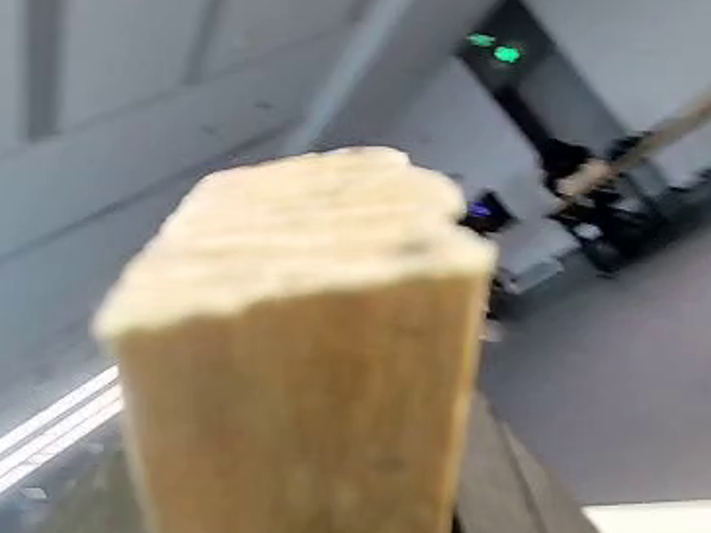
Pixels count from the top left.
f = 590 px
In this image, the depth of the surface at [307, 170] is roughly 77 millimeters.
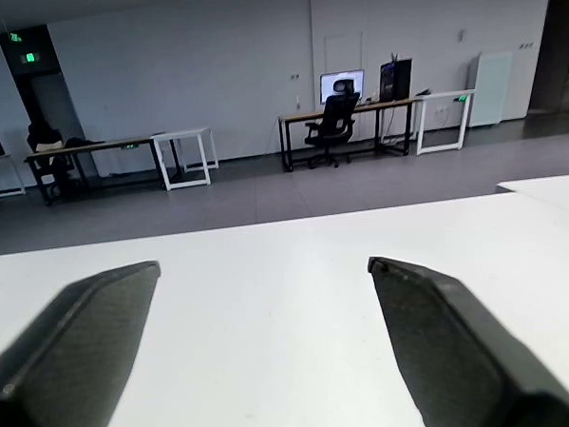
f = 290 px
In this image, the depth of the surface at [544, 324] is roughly 251 millimeters.
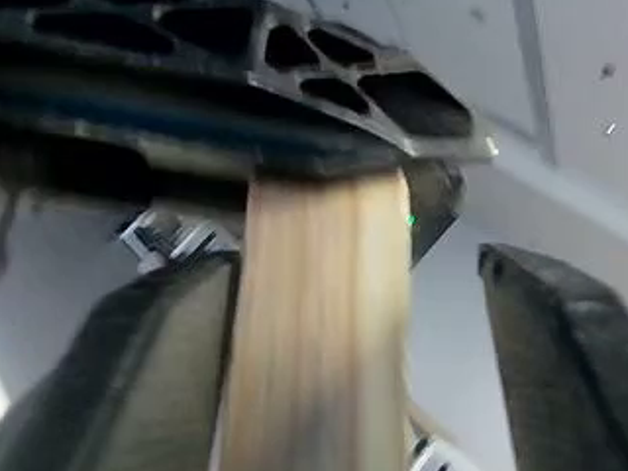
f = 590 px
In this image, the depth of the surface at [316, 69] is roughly 104 millimeters.
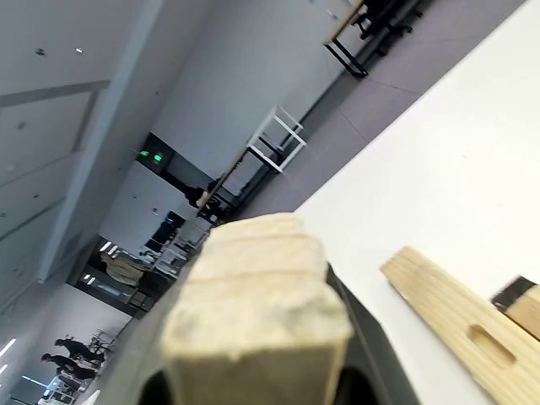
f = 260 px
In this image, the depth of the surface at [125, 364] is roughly 65 millimeters.
